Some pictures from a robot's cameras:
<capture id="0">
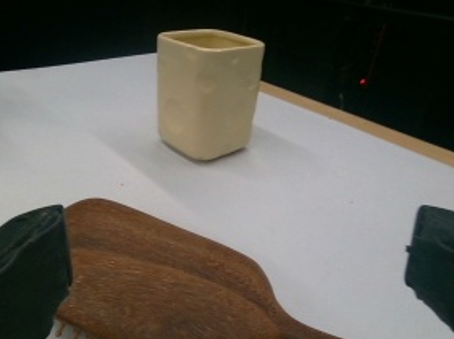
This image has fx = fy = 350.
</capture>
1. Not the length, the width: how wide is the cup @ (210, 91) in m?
About 0.098 meters.
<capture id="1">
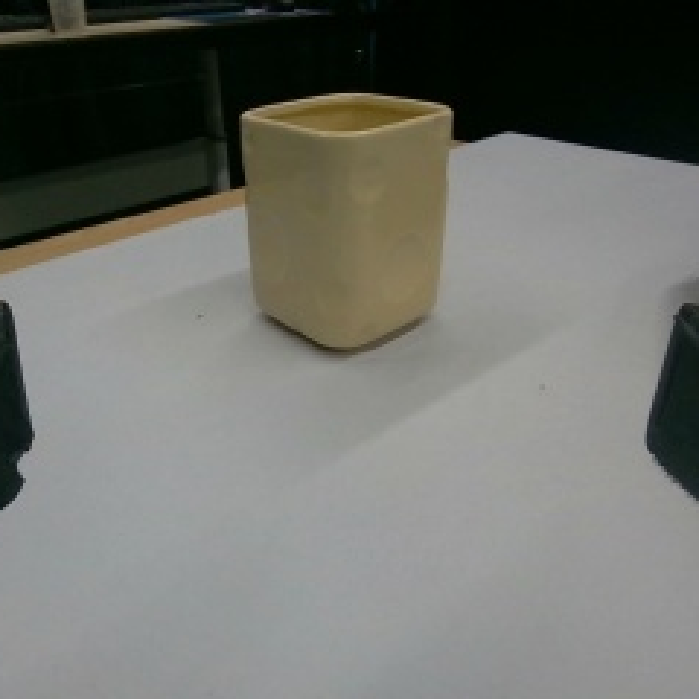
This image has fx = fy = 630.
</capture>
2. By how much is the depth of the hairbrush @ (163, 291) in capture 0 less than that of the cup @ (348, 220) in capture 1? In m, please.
0.112 meters.
